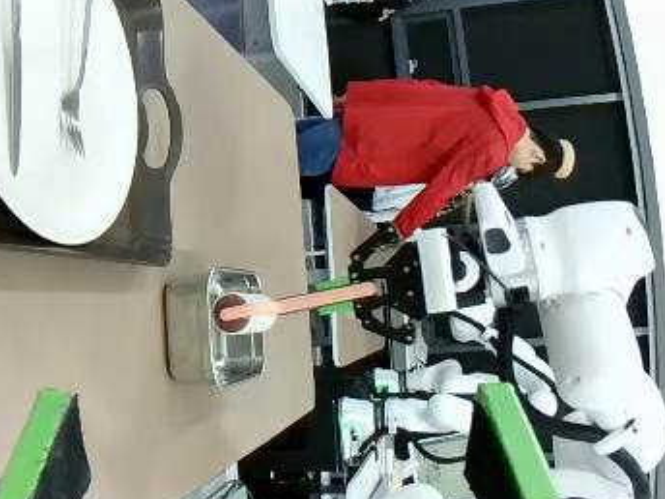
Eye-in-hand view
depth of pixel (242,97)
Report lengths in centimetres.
104.4

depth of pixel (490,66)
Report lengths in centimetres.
451.6

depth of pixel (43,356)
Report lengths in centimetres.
48.9

